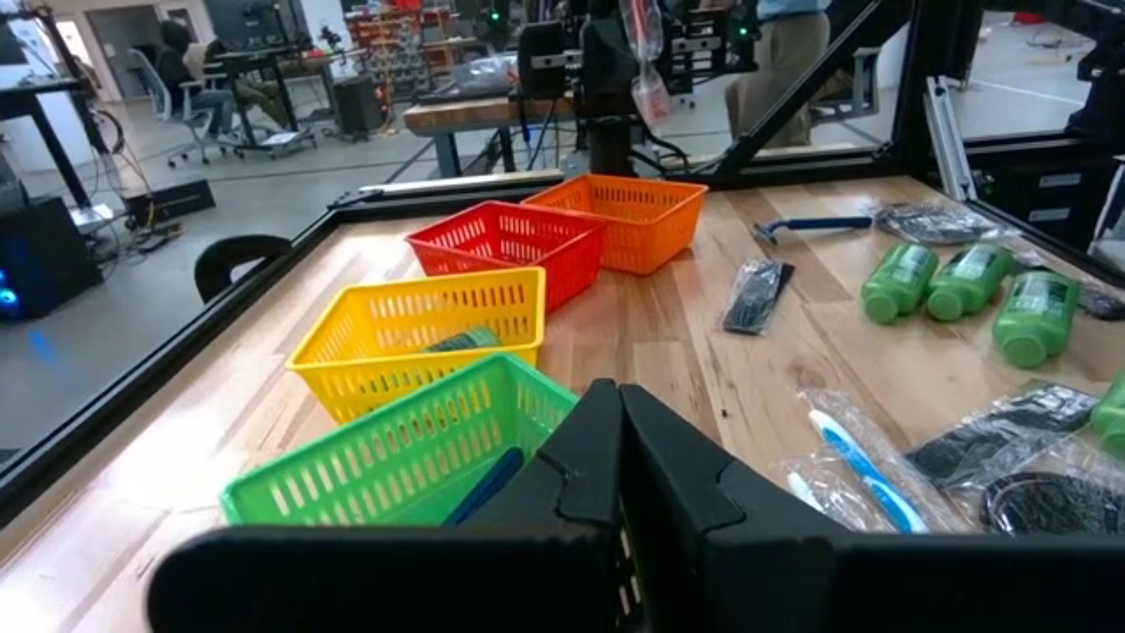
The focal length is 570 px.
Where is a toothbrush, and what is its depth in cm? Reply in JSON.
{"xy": [897, 507], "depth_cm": 28.5}
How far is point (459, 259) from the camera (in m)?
0.529
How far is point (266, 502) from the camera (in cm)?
27.3
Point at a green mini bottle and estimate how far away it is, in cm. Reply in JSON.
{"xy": [892, 291], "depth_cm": 44.8}
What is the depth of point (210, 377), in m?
0.499
